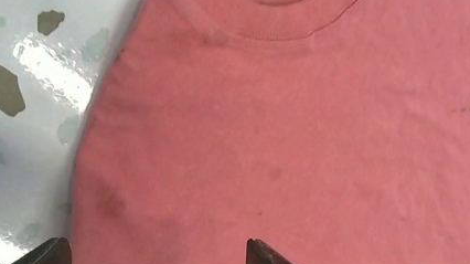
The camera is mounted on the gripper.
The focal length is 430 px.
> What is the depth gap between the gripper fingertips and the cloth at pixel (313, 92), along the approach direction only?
Around 12.5 cm.
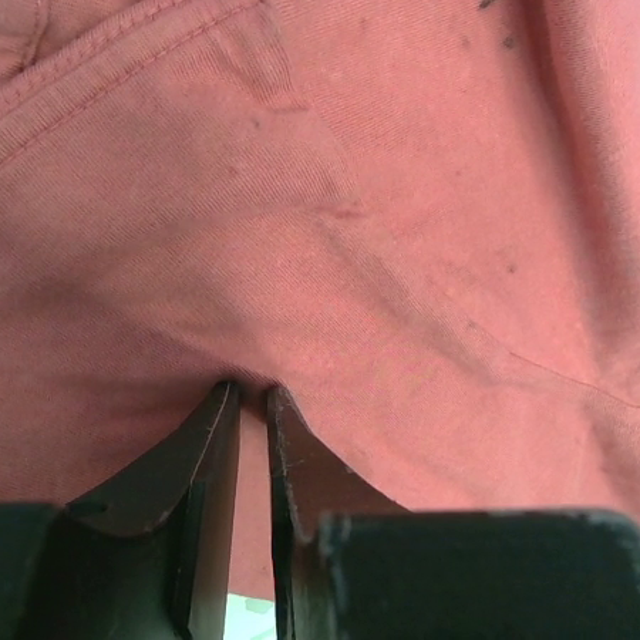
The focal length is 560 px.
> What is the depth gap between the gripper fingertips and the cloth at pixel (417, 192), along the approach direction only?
Around 4.7 cm.
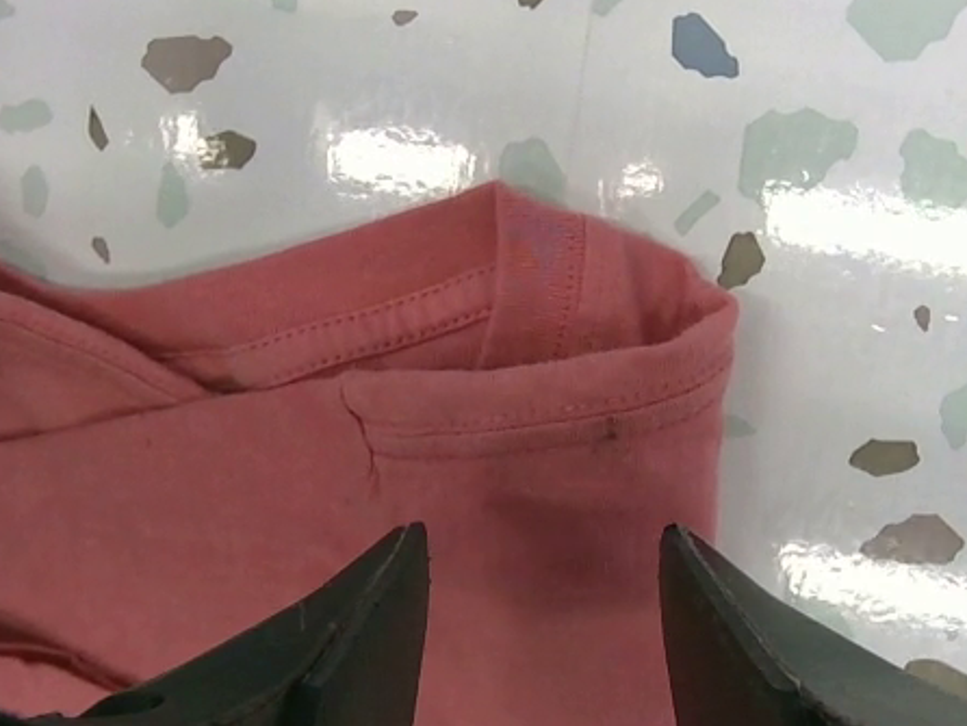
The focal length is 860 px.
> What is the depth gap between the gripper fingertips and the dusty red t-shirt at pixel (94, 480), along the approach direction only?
Around 3.9 cm.
